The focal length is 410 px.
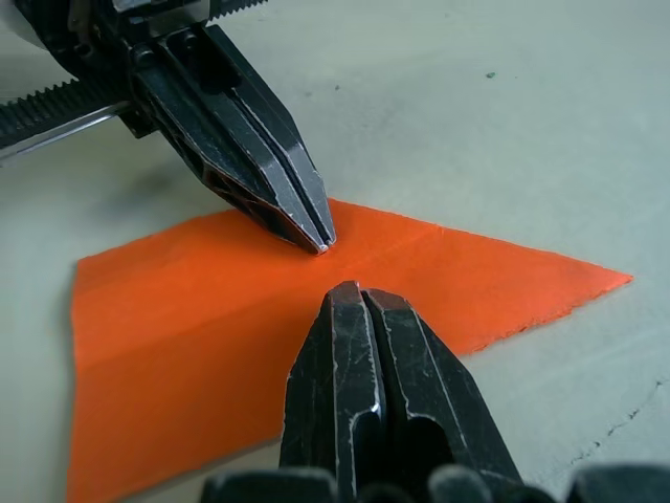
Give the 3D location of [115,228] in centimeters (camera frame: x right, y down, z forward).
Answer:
(-7.2, -0.6, 13.4)

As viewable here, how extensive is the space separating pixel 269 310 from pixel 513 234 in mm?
75

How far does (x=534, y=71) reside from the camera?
0.578 ft

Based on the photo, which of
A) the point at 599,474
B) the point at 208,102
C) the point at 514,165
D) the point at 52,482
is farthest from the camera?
the point at 514,165

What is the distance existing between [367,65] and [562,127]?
0.086 m

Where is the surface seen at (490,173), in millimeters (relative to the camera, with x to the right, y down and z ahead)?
(53, -26, 139)

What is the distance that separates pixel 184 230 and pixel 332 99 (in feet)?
0.273

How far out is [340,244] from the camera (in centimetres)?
12.5

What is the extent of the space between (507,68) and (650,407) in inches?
5.65

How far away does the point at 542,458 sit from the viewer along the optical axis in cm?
8.8

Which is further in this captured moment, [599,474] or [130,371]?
[130,371]

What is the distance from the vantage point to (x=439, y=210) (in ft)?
0.425

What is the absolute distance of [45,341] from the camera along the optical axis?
11.2 centimetres

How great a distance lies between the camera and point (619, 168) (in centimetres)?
13.8

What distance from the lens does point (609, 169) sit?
13.8cm

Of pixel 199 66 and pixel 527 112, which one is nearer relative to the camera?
pixel 199 66

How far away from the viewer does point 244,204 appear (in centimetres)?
12.2

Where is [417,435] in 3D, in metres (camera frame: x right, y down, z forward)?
(0.012, 0.027, 0.058)

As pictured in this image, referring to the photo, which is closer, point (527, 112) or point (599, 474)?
point (599, 474)

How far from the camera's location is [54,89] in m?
0.119

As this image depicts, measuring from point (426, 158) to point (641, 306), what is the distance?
78mm

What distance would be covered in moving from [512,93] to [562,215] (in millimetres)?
68

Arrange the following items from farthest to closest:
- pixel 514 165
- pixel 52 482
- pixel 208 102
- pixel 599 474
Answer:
pixel 514 165 > pixel 208 102 > pixel 52 482 > pixel 599 474
